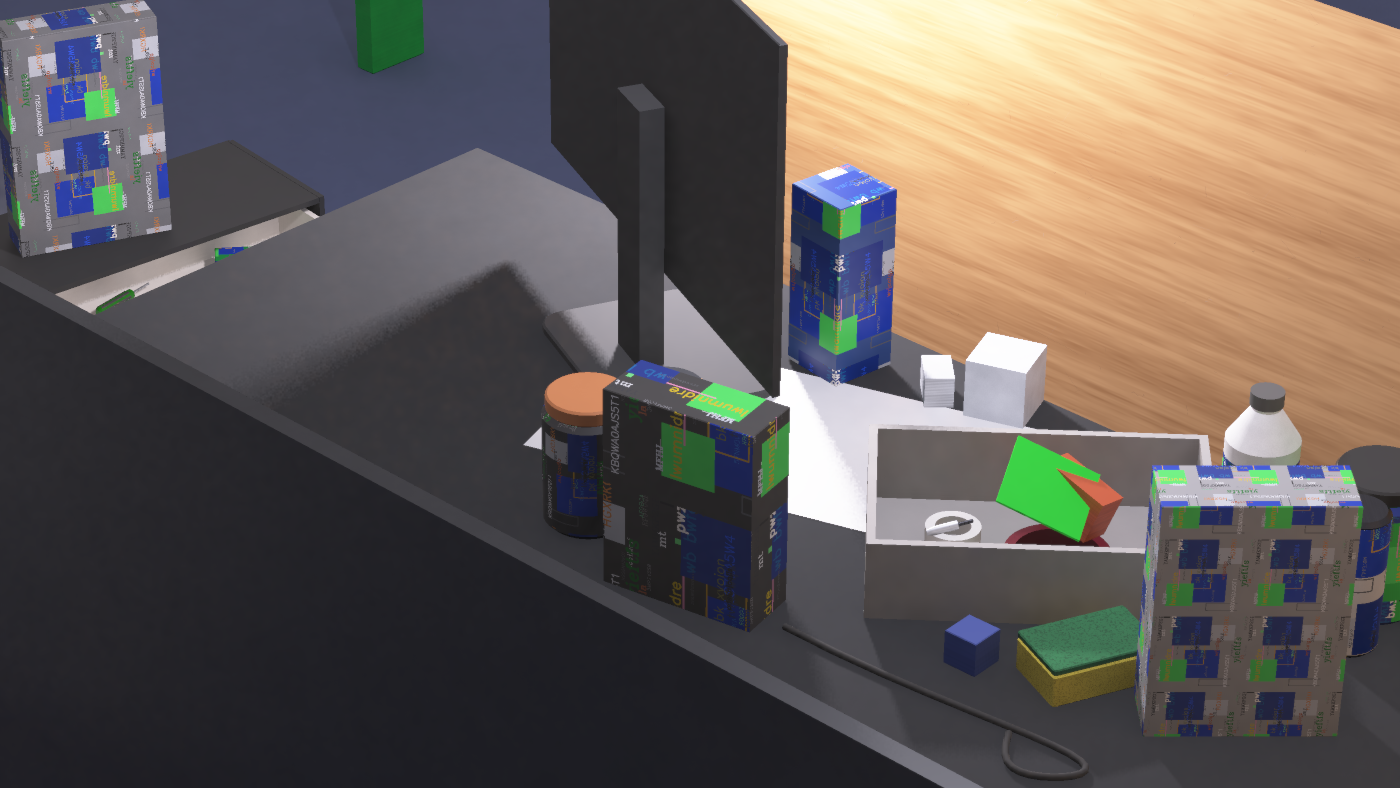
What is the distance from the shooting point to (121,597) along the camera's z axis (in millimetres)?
3405

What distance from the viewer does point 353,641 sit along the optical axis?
316.0 centimetres

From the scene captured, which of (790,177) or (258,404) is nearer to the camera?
(258,404)

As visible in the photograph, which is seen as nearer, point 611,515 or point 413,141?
point 611,515

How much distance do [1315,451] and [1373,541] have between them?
70.5 centimetres

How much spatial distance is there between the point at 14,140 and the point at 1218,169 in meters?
1.645

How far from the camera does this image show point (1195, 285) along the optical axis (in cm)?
374.5

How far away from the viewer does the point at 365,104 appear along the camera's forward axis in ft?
19.832

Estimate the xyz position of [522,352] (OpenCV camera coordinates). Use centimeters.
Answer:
(-17.1, -4.0, 351.9)

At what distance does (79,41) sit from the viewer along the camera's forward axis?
454.0cm

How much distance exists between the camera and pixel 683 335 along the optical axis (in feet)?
11.577

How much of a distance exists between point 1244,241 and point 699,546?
2.793ft

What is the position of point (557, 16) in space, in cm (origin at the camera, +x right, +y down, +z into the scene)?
(-13.9, -37.0, 358.2)

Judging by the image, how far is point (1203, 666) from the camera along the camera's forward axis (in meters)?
2.940

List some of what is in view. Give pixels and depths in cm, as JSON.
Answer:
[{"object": "box", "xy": [1246, 599], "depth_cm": 290.9}]

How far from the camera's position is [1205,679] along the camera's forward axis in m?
2.947

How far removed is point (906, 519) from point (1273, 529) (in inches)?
18.23

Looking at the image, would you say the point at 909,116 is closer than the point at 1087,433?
No
